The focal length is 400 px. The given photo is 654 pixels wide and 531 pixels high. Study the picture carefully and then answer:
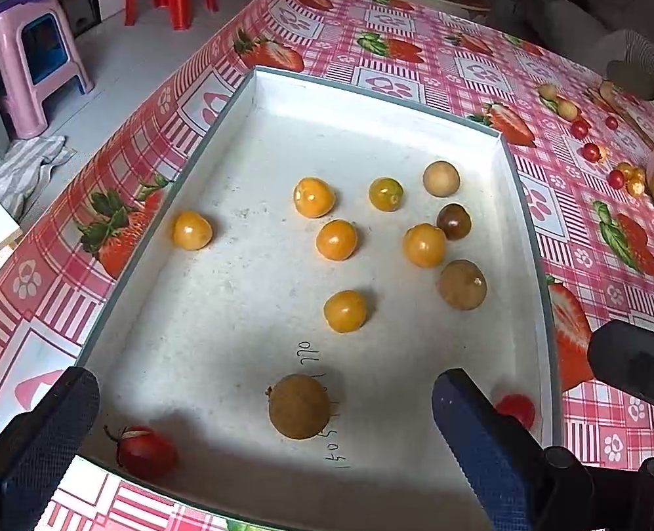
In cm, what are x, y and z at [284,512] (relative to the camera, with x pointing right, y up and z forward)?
(-1.4, -10.1, 14.3)

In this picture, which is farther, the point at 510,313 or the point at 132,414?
the point at 510,313

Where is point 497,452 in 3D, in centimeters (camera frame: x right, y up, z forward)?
(3.9, -4.1, 7.8)

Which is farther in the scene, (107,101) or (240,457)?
(107,101)

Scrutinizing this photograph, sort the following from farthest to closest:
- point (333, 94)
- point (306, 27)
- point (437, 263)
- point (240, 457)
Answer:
point (306, 27)
point (333, 94)
point (437, 263)
point (240, 457)

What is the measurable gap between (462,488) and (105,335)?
0.175m

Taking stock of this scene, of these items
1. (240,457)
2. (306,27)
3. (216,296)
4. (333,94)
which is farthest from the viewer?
(306,27)

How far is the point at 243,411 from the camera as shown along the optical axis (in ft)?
0.546

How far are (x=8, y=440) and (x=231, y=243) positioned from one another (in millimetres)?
170

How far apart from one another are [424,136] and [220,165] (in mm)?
166

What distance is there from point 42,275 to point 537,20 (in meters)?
3.244

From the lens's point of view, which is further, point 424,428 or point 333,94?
point 333,94

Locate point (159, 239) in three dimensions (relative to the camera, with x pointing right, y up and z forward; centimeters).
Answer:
(-8.2, 1.3, 18.8)

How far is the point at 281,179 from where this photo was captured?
259 mm

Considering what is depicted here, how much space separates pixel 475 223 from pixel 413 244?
7.6cm

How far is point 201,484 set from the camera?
0.469 ft

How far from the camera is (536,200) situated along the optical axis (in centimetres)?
30.9

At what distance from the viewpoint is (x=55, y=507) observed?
0.393 feet

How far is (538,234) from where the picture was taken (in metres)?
0.283

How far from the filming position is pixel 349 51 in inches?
16.62

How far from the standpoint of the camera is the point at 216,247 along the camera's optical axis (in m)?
0.217

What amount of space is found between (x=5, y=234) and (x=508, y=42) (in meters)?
1.005

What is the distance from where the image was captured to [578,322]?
0.788 ft
